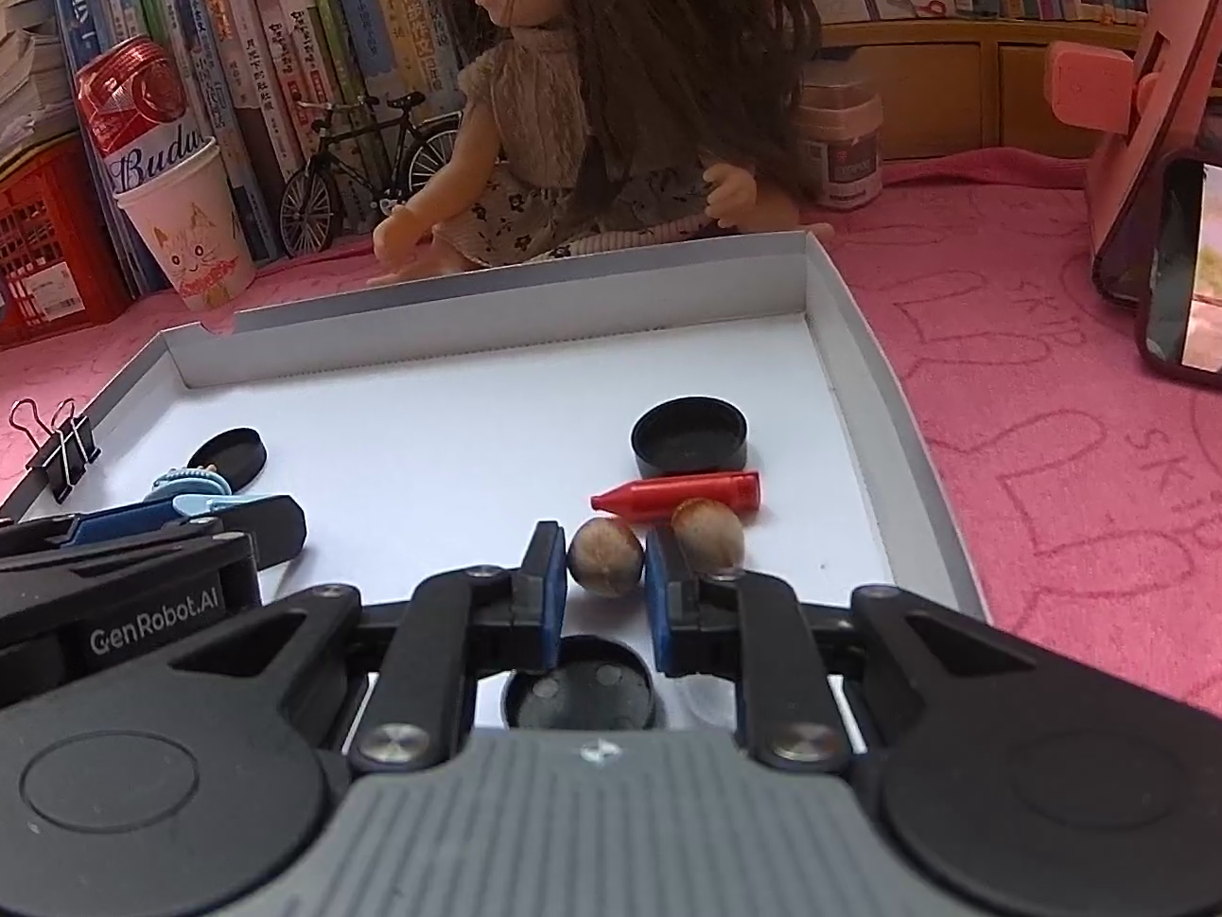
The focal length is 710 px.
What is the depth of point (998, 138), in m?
0.363
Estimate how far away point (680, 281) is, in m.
0.263
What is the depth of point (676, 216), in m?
0.316
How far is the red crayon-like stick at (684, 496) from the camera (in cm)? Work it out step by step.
True span: about 4.5 cm
Edges: (591, 504), (759, 491)
Span in the image = sqrt((759 - 591)^2 + (504 - 491)^2) = 169 px
Distance = focal length * true span / span in the image = 710 * 4.5 / 169 = 18.9 cm
